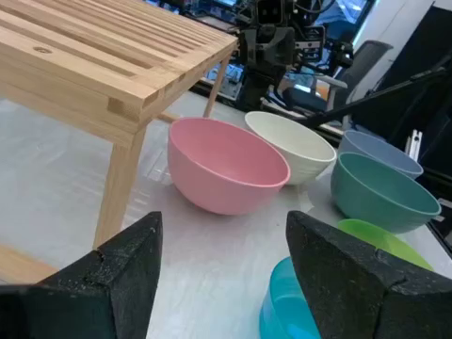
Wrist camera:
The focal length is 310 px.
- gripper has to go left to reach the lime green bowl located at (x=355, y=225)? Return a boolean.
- False
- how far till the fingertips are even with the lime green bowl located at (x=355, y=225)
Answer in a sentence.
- The approach-axis offset between the TCP and the lime green bowl located at (x=355, y=225) is 234 mm.
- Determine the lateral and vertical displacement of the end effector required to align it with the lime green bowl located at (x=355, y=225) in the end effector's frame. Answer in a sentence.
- In the gripper frame, pointing the fingers straight at the lime green bowl located at (x=355, y=225) calls for a shift of 184 mm right and 134 mm down.
